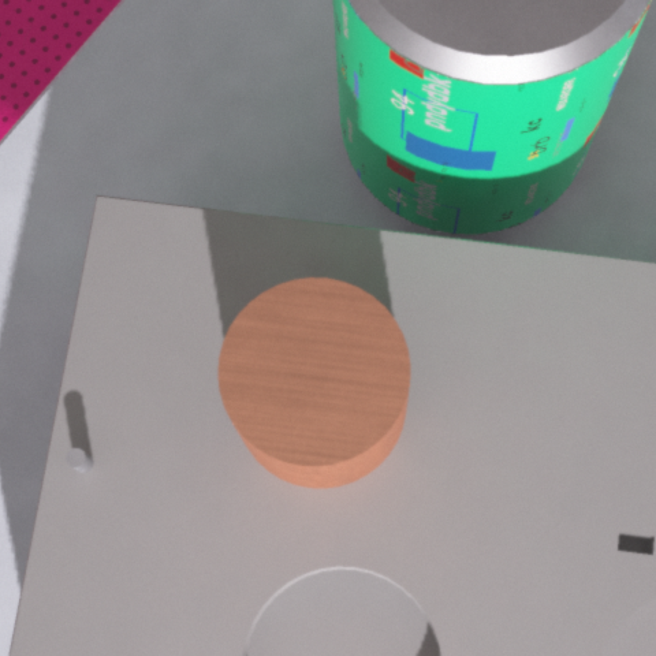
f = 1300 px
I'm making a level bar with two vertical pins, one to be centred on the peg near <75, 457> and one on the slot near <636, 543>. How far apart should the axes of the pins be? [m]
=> 0.128 m
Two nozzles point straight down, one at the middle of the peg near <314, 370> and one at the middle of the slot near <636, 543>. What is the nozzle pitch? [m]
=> 0.079 m
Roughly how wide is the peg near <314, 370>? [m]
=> 0.040 m
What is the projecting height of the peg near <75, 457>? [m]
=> 0.009 m
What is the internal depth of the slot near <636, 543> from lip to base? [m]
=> 0.007 m
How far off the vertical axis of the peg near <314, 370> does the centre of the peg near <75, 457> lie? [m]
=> 0.056 m
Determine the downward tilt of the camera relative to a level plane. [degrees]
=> 76 degrees
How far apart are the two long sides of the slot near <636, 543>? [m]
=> 0.004 m
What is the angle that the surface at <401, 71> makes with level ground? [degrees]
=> 90 degrees
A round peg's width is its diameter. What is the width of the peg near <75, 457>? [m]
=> 0.004 m
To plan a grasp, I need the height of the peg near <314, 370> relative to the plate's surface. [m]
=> 0.036 m
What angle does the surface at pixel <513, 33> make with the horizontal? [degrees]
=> 0 degrees
